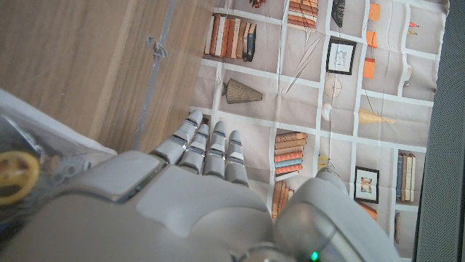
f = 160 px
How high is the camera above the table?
About 122 mm
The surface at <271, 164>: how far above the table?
About 293 mm
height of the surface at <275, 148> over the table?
About 298 mm
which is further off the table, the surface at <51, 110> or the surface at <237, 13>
The surface at <237, 13>
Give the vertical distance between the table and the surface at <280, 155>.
About 321 mm
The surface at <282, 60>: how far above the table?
About 261 mm
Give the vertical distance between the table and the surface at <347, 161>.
About 563 mm
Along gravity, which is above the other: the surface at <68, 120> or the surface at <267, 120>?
The surface at <267, 120>
